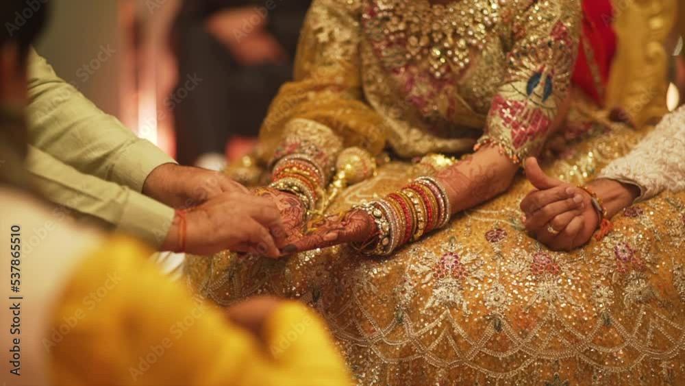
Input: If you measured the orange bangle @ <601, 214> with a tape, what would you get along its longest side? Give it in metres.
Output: That's around 0.076 metres.
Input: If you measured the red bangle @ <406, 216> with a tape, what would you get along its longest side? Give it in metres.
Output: That's around 0.069 metres.
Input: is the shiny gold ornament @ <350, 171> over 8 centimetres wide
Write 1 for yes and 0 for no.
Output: 0
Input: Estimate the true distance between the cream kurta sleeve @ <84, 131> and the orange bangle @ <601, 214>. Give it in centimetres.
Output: Roughly 77.7 centimetres in a straight line.
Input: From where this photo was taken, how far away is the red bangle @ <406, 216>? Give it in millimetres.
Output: 1813 millimetres or so.
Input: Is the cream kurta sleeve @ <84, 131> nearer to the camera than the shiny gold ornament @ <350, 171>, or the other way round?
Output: The cream kurta sleeve is closer to the camera.
